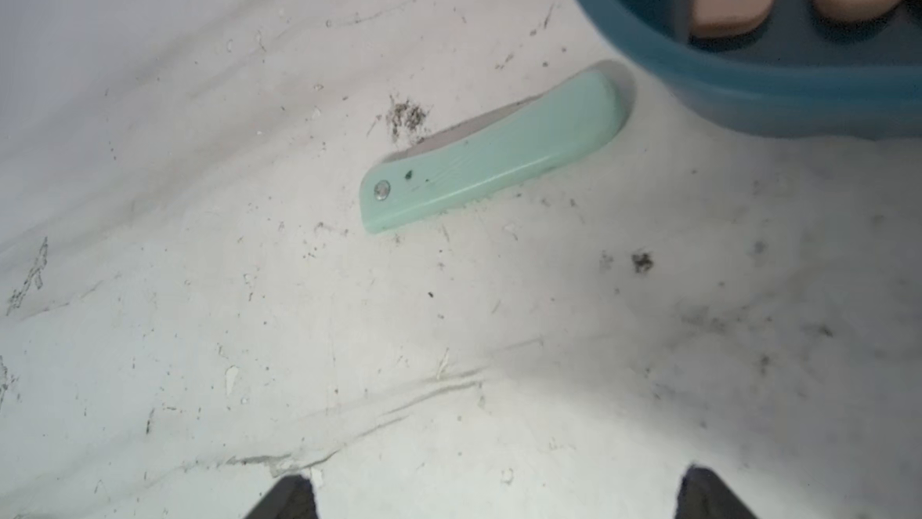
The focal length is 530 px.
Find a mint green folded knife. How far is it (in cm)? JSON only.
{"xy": [497, 152], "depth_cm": 17.1}
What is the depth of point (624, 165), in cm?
16.1
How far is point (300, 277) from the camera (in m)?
0.21
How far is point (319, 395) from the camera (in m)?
0.19
